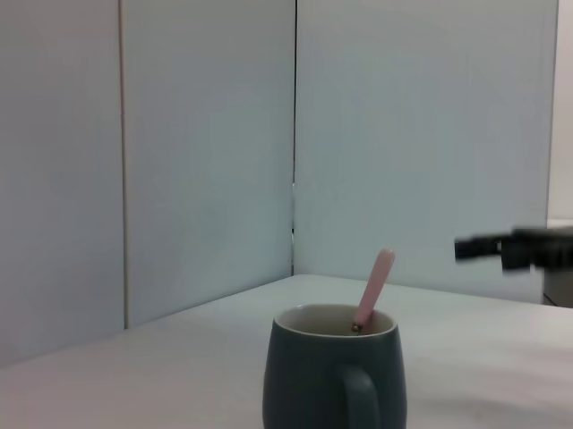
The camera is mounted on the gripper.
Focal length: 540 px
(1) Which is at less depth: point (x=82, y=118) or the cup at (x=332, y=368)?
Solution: the cup at (x=332, y=368)
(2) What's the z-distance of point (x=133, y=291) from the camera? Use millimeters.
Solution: roughly 652 mm
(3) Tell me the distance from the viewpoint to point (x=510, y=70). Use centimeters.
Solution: roughly 77.7 cm
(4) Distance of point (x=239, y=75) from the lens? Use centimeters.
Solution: roughly 80.1 cm
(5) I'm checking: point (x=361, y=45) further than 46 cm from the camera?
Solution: yep
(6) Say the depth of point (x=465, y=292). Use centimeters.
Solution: roughly 83.9 cm
